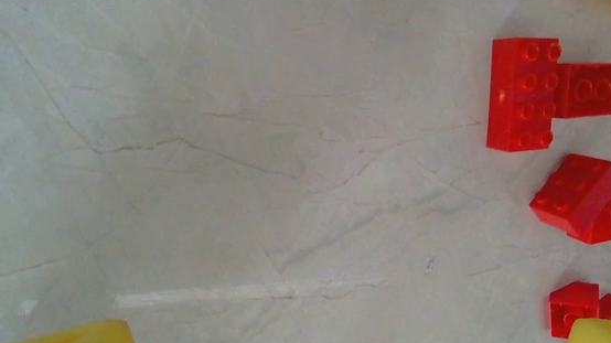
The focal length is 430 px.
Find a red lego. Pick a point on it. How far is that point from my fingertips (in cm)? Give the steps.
Where the fingertips would meet: pixel (350, 342), depth ≈ 9.3 cm
Red lego: pixel (523, 73), depth ≈ 23.7 cm
Ahead = object depth - fingertip depth = 23.7 - 9.3 = 14.4 cm
Right of the fingertips ≈ 9.6 cm
Down from the fingertips ≈ -9.3 cm
Distance = √(ahead² + right² + down²) = √(14.4² + 9.6² + (-9.3)²) = 19.6 cm
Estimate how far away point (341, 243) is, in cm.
24.2
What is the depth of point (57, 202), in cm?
18.6
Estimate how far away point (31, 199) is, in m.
0.183
